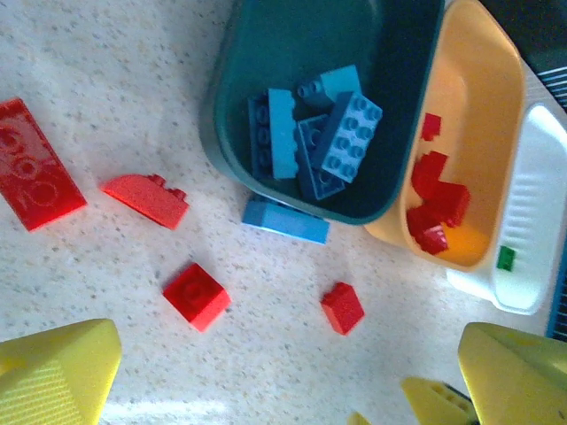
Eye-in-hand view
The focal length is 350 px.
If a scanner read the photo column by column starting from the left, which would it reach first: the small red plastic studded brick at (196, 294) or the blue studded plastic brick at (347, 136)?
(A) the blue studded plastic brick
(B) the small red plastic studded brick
B
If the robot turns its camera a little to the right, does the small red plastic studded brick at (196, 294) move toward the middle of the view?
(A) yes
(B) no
B
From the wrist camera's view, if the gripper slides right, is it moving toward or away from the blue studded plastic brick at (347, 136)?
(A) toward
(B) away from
A
